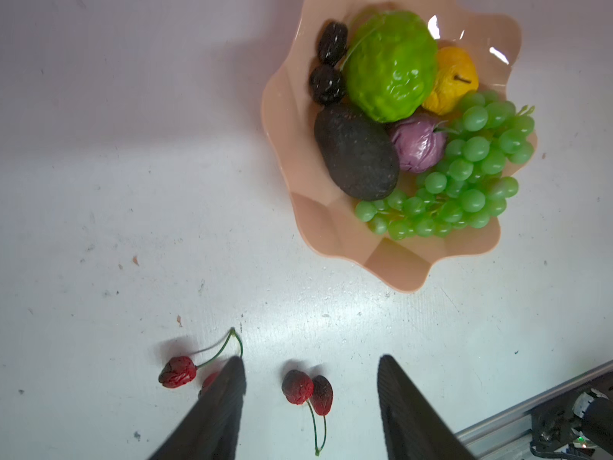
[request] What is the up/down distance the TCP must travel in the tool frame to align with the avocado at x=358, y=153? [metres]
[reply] up: 0.044
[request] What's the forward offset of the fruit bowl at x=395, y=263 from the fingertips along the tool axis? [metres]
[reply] 0.132
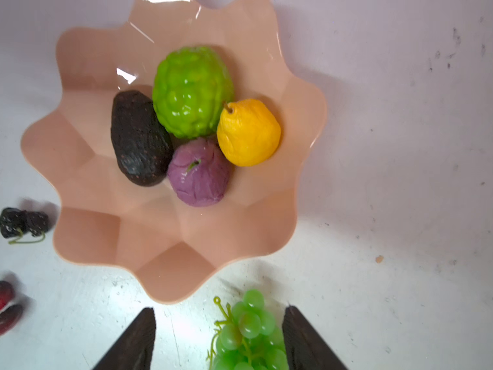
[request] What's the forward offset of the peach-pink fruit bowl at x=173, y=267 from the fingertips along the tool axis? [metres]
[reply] 0.077
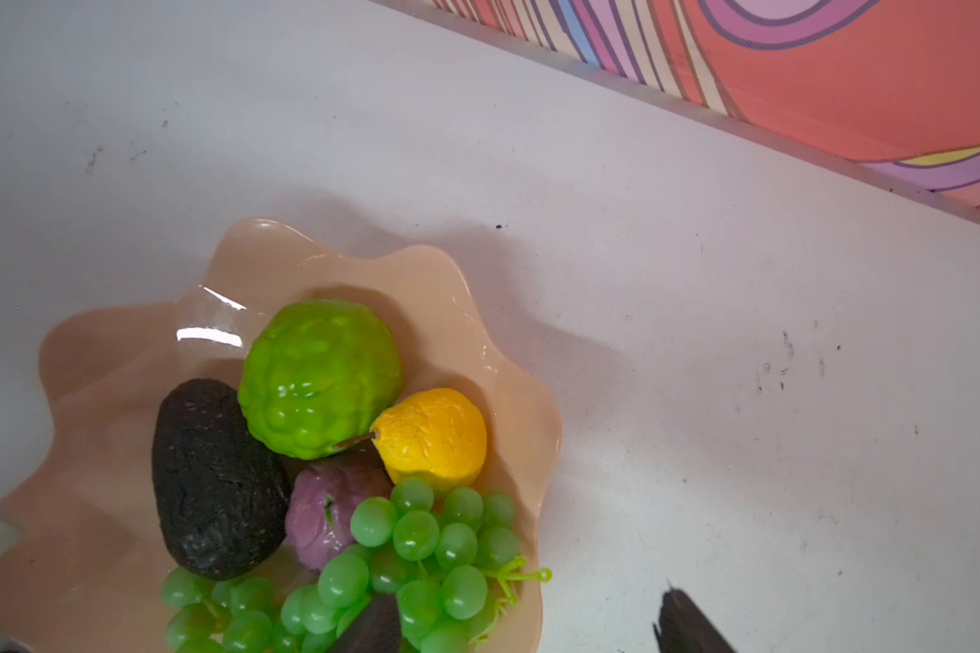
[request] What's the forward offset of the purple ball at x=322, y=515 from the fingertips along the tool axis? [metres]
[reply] 0.084
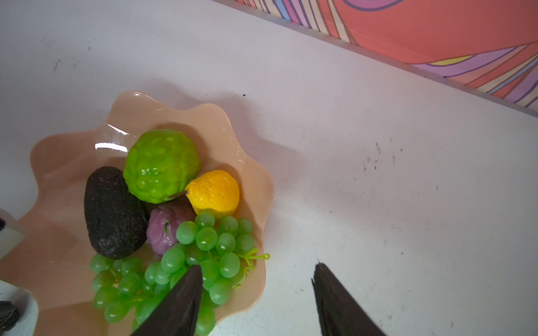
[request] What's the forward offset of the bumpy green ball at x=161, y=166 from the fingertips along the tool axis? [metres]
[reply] 0.097
